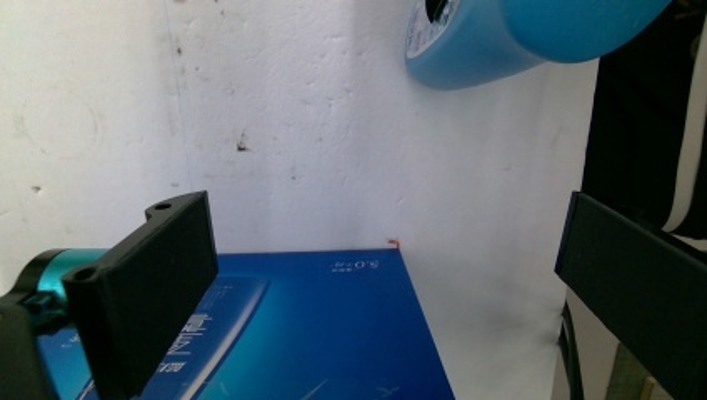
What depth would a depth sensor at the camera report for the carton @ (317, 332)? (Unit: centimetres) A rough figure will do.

It's 18 centimeters away.

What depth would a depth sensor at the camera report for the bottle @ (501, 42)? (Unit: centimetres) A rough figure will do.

It's 11 centimeters away.

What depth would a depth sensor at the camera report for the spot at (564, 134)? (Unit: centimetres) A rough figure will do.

It's 27 centimeters away.

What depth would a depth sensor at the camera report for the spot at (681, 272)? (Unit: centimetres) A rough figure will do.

It's 7 centimeters away.

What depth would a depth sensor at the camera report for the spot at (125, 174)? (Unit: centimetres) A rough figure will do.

It's 26 centimeters away.

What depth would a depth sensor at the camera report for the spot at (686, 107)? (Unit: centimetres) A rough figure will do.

It's 32 centimeters away.

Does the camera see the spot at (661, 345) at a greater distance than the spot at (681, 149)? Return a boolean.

False

